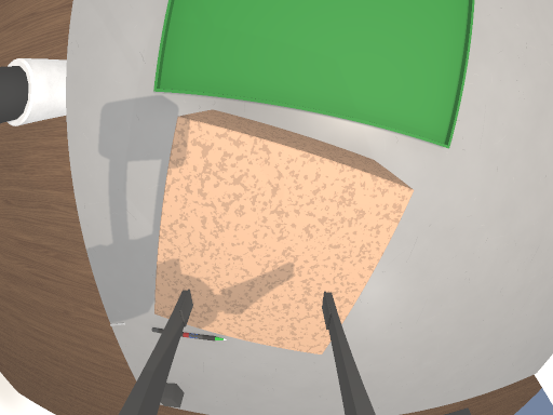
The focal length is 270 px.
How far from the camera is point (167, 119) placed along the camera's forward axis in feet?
0.83

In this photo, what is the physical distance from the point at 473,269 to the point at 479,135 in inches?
7.62

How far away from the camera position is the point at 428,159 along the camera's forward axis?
0.26 metres

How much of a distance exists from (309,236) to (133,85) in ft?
0.76

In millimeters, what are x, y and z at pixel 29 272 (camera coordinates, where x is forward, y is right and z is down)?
(1291, -1674, 443)

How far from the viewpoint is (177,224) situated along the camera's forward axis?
191mm

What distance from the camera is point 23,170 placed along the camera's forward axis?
1.02 metres

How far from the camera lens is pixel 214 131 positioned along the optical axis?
165 mm

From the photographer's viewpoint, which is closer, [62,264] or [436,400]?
[436,400]

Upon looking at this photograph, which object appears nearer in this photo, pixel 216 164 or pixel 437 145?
pixel 216 164

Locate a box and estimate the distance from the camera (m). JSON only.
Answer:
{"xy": [269, 229], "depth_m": 0.191}

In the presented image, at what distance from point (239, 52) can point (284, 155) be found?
130mm

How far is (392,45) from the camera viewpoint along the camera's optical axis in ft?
0.71

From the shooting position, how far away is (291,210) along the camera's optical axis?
0.18 m

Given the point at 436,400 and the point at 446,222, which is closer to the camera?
the point at 446,222

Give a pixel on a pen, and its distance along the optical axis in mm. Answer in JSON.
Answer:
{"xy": [192, 335], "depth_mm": 363}

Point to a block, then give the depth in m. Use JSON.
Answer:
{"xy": [172, 396], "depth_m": 0.406}

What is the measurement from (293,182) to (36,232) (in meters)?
1.73

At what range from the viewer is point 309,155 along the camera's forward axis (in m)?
0.17

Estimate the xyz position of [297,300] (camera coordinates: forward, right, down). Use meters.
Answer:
(0.216, 0.017, 0.076)
